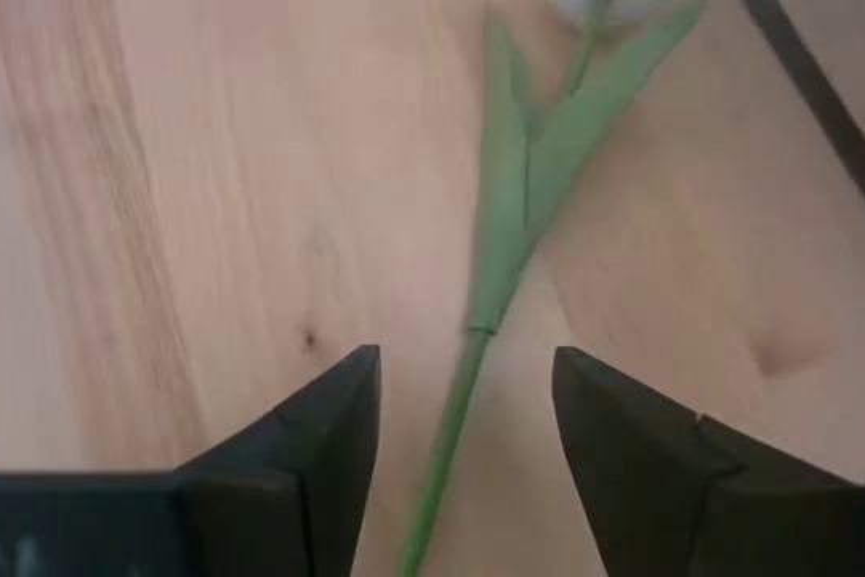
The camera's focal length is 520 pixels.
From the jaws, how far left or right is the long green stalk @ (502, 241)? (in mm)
Right 12 millimetres
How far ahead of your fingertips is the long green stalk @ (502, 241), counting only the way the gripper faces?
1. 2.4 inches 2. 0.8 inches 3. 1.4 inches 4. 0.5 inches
3
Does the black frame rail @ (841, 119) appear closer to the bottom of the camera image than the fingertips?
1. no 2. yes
1
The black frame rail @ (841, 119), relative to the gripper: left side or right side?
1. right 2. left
1
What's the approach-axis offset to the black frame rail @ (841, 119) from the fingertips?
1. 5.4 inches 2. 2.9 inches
2
